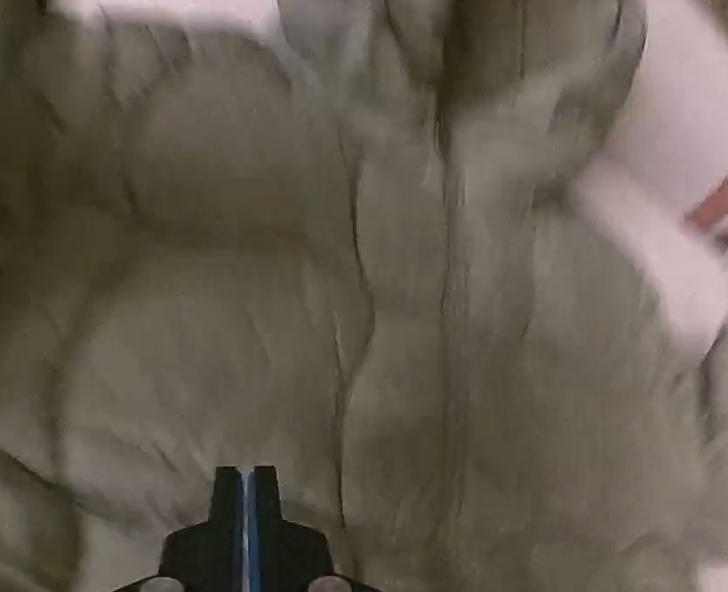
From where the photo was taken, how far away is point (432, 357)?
0.231m

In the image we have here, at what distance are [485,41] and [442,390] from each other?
0.247 metres

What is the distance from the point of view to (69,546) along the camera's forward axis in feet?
0.390

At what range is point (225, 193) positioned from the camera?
19.6cm

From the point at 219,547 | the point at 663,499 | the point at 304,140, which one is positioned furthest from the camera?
the point at 663,499

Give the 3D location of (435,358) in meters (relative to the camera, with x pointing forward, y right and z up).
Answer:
(0.232, 0.031, -0.026)

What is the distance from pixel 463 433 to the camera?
0.228 meters

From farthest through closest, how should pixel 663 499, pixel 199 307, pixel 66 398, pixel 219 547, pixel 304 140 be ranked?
pixel 663 499, pixel 304 140, pixel 199 307, pixel 66 398, pixel 219 547

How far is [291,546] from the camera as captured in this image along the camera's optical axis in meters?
0.085

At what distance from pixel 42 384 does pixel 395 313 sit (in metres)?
0.141

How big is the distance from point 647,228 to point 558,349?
338 mm

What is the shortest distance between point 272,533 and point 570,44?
37.0 centimetres

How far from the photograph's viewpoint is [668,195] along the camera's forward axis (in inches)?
23.25

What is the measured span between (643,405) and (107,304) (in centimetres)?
32.7

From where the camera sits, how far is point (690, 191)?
58.6 cm

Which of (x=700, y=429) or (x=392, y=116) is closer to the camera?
(x=392, y=116)

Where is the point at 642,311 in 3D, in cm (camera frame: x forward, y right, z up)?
(36.0, 20.8, -0.7)

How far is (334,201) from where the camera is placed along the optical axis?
22.7 cm

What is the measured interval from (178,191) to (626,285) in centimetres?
31.1

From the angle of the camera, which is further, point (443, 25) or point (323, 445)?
point (443, 25)

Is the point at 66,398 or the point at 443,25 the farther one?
the point at 443,25

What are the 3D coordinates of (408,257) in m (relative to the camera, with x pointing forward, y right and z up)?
(0.241, 0.020, 0.017)

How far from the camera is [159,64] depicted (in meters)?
0.206
